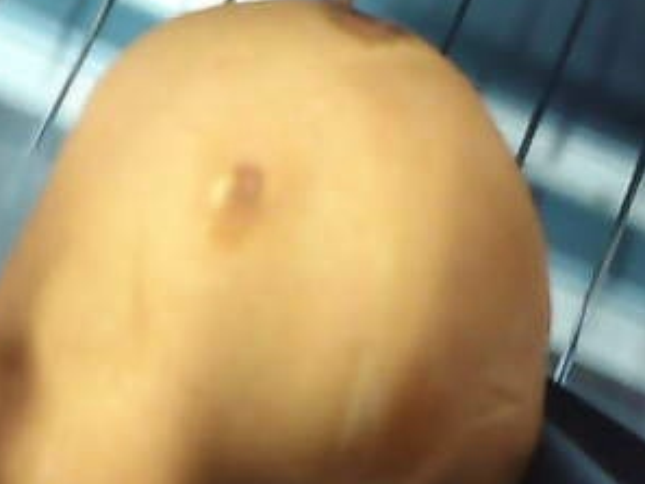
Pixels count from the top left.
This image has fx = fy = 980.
Question: Give me the range from the camera to the surface at x=83, y=161.
Answer: 91 mm.

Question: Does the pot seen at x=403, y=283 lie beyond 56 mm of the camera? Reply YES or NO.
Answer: No pot in view.

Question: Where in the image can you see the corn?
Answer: No corn visible.

